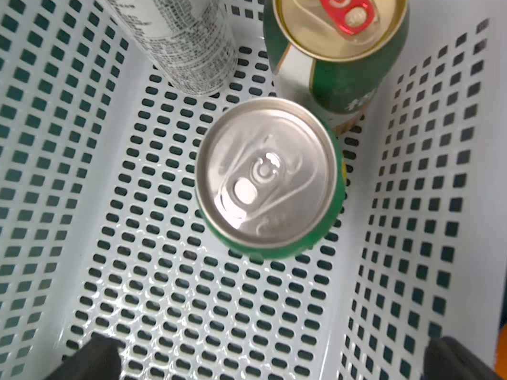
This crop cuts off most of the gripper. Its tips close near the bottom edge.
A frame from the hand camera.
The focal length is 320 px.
> For alignment with the cream-and-green can at <337, 5>, what lateral step should the arm take? Report lengths in mm.
right: 29 millimetres
> Quick one: fingertip distance to the basket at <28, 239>? Report lengths in mm.
~185 millimetres
> Along the approach direction, how far must the gripper still advance to reach the cream-and-green can at <337, 5>? Report lengths in mm.
~87 millimetres
> In camera terms, does the TCP go up or down to point at the cream-and-green can at <337, 5>?
up
